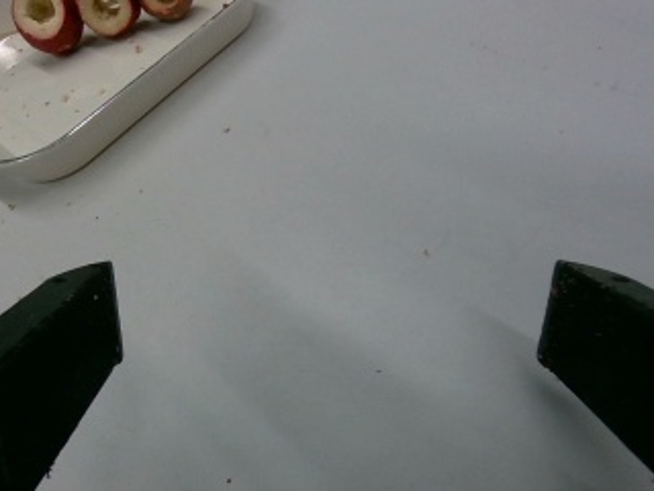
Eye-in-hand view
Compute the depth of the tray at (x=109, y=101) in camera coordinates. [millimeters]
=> 157
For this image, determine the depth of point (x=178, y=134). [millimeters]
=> 171
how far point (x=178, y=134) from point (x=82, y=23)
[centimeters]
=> 9.0
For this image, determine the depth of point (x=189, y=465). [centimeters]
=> 10.4
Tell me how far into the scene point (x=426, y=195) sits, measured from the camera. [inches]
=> 5.5
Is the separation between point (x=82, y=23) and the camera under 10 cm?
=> No.
